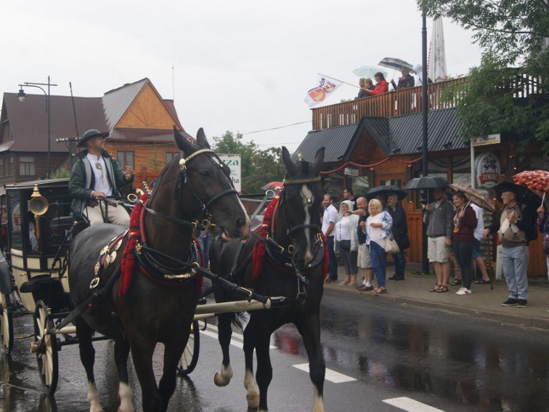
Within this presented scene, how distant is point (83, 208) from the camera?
6.88 m

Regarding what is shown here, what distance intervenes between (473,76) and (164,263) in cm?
1142

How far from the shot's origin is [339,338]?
30.9 ft

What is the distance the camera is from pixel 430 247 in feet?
44.4

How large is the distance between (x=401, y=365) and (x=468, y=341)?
1.81 meters

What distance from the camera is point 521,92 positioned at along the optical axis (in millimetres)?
15014

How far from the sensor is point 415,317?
36.6 ft

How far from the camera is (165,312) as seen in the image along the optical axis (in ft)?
15.6

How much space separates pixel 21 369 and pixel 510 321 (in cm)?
740

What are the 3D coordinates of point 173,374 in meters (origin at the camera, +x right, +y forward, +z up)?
(-0.77, 4.97, -1.29)

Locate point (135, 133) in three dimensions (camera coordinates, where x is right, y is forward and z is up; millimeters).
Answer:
(-10666, 49788, 5569)

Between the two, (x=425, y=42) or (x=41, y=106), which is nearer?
(x=425, y=42)

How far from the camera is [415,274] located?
53.4 ft

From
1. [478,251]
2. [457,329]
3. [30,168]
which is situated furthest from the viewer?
[30,168]

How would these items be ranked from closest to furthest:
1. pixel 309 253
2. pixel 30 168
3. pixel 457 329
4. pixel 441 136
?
pixel 309 253
pixel 457 329
pixel 441 136
pixel 30 168

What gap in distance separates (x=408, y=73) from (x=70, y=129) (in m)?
39.6

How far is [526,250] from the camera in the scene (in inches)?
448

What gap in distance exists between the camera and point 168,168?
16.3ft

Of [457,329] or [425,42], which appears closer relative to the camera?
[457,329]

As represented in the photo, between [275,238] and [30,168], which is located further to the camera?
[30,168]

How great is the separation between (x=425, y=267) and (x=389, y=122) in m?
5.38

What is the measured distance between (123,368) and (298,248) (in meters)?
1.91

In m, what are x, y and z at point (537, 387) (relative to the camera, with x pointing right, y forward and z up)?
(2.70, 6.71, -1.86)
